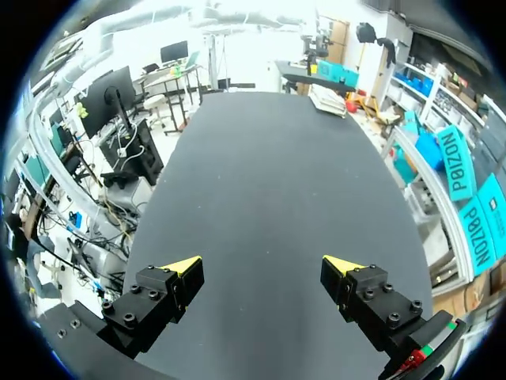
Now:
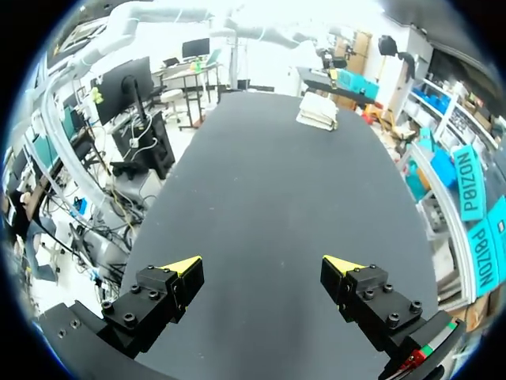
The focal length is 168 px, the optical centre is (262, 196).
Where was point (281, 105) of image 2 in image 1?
[263, 102]
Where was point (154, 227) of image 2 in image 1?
[149, 229]
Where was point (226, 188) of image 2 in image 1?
[213, 187]
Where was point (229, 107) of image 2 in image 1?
[211, 108]
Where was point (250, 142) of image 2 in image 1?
[232, 141]
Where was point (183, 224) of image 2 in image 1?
[176, 224]
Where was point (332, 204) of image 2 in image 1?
[315, 192]
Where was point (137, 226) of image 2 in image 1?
[133, 233]
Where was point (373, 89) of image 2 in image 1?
[353, 77]
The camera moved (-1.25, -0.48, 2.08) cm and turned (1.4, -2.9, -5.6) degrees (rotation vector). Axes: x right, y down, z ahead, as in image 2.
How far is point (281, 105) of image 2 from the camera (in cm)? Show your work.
Same point in image 1: (263, 102)
Lens distortion: too large to triangulate
Depth by eye ≈ 63.8 cm
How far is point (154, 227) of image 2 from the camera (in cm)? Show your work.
Same point in image 1: (149, 229)
Lens distortion: too large to triangulate
Depth by eye ≈ 26.9 cm
